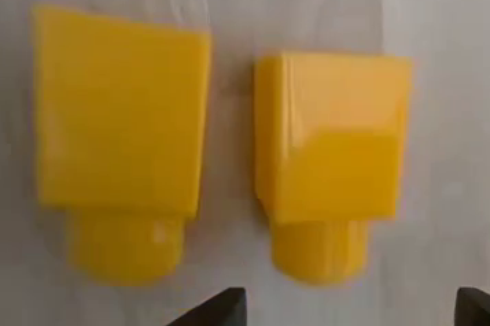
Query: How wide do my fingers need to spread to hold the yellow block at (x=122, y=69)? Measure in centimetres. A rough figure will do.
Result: In reality, the yellow block at (x=122, y=69) is 3cm wide.
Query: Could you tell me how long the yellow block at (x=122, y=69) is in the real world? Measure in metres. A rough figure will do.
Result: The length of the yellow block at (x=122, y=69) is about 0.06m.
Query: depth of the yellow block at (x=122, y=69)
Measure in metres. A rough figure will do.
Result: Looking through the camera, the yellow block at (x=122, y=69) is about 0.08m away.
